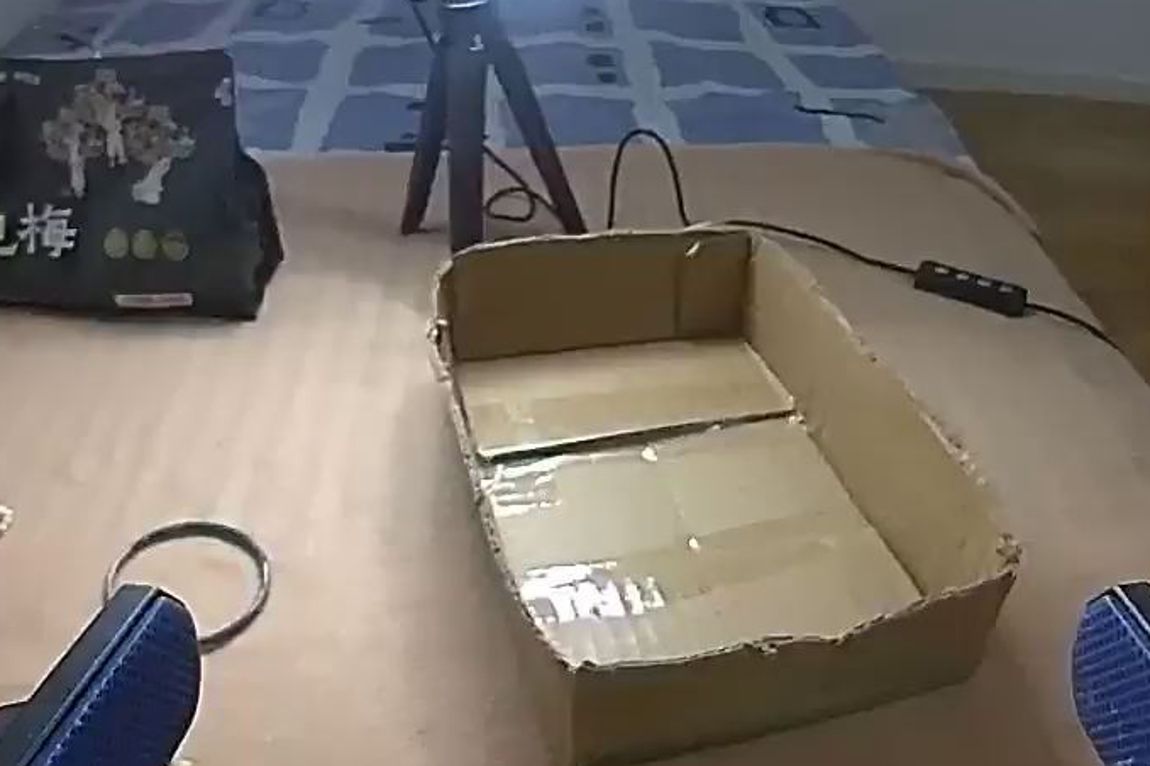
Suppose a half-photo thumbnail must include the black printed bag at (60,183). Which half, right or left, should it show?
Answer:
left
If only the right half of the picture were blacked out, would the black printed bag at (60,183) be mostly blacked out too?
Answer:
no
